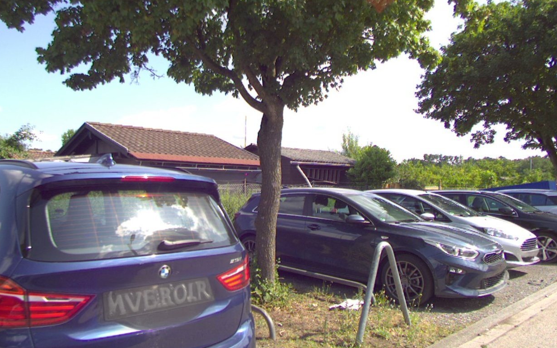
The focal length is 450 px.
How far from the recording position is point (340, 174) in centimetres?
1922

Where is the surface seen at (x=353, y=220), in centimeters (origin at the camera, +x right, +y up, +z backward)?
(102, -63, -639)

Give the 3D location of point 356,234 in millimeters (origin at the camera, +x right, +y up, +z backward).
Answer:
(1056, -810, -6383)

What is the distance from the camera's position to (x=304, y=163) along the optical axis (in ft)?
55.6

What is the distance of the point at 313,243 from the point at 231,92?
260 cm

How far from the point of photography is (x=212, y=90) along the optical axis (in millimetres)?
5791

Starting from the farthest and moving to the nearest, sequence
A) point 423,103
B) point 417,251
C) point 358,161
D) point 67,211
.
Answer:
1. point 358,161
2. point 423,103
3. point 417,251
4. point 67,211

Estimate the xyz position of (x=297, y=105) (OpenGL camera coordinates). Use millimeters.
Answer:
(239, 851, -5937)

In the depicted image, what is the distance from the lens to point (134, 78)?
20.3 feet

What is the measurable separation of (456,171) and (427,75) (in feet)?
52.9

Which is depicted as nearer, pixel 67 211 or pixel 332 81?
pixel 67 211

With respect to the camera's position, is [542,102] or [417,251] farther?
[542,102]

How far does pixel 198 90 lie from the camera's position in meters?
5.84

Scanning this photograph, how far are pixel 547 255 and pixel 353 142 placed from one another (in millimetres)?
44191

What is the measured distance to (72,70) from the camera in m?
5.47

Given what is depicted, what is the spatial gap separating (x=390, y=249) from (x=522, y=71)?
37.8ft

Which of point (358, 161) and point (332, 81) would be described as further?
point (358, 161)

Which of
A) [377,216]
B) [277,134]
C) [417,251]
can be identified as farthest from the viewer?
[377,216]

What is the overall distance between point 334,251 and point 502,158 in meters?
45.0

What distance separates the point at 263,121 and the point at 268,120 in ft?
0.23

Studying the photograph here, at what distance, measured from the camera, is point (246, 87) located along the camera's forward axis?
5579 millimetres

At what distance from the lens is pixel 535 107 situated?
16805 millimetres

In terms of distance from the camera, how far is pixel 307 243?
6.96m
